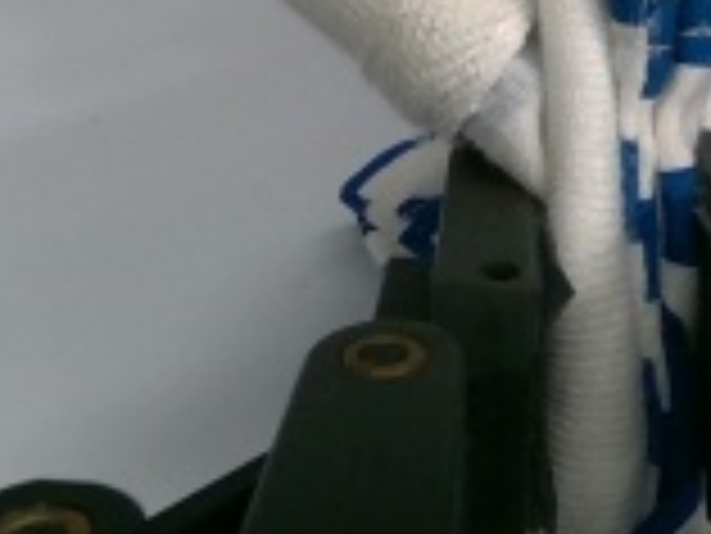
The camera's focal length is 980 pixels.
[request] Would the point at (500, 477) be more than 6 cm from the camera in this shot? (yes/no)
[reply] Yes.
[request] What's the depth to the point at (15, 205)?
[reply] 17.7 cm.
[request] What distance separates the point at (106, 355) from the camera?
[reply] 17.7 cm.
